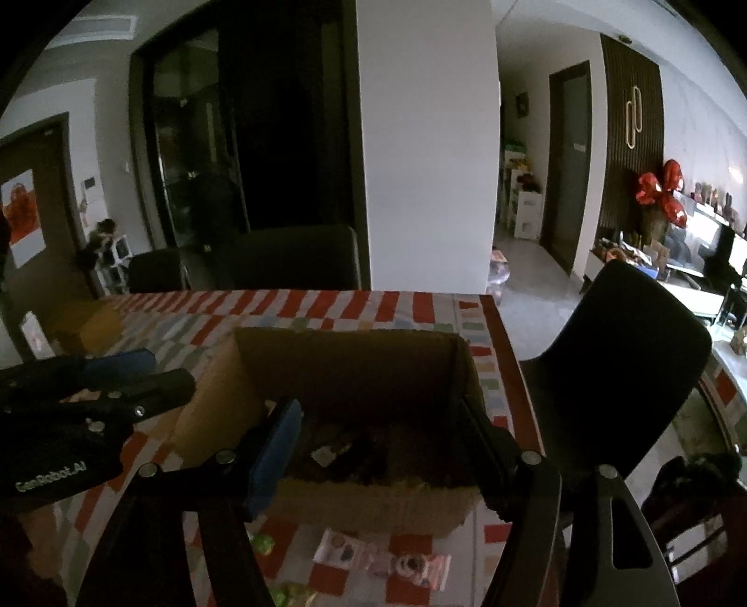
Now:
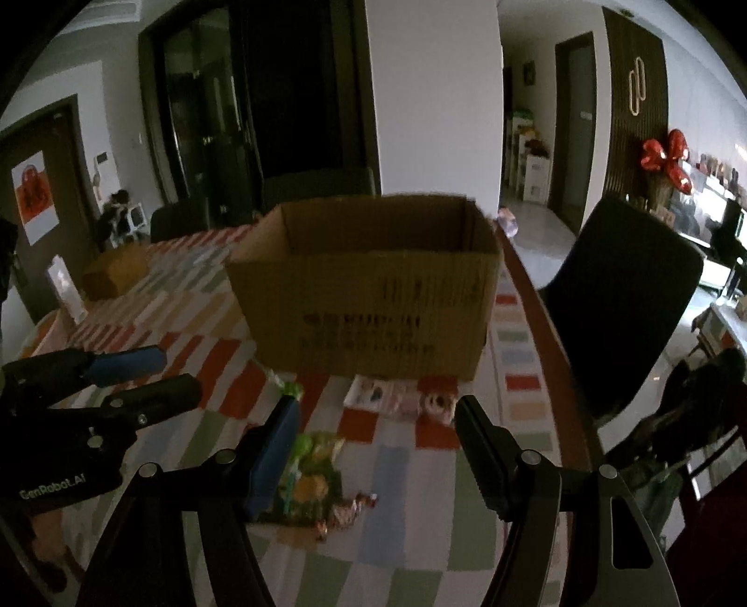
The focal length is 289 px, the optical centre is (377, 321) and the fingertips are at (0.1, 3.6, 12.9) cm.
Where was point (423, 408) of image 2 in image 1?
[394, 570]
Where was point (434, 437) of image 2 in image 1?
[405, 594]
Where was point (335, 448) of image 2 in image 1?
[307, 601]
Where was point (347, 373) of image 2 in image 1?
[317, 522]
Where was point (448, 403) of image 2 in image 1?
[420, 564]
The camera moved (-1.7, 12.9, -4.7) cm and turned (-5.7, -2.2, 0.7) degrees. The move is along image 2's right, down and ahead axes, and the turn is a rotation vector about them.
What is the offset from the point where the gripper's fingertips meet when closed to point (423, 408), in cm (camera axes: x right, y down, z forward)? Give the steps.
Match in image 1: (394, 570)
Lens distortion: too large to triangulate
Depth by eye ≈ 26.0 cm
Right of the camera ≈ 4.3 cm
Down from the camera ≈ 8.1 cm
Offset = (right, down, depth) − fingertips = (4.3, 8.1, 26.0) − (0.1, 3.6, 12.9) = (4.2, 4.5, 13.1) cm
Between the fingers? no
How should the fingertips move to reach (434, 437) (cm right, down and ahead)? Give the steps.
Match in image 1: (405, 594)
Lens distortion: too large to triangulate
Depth by eye ≈ 24.7 cm
Right of the camera ≈ 5.2 cm
Down from the camera ≈ 10.7 cm
Offset = (right, down, depth) − fingertips = (5.2, 10.7, 24.7) − (0.1, 3.6, 12.9) = (5.1, 7.1, 11.8) cm
Between the fingers? no
